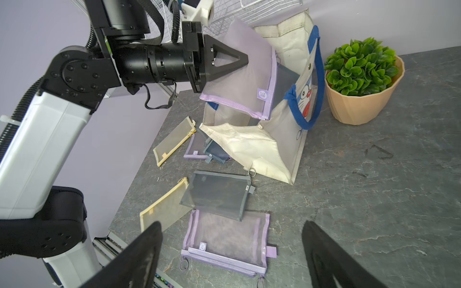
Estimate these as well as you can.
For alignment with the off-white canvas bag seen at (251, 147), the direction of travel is right.
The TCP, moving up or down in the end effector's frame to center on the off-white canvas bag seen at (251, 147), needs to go 3.8 inches down.
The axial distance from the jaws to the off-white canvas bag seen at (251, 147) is 10.7 inches.
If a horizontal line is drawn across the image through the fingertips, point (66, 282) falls below it.
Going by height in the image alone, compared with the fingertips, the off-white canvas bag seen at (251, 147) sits higher.
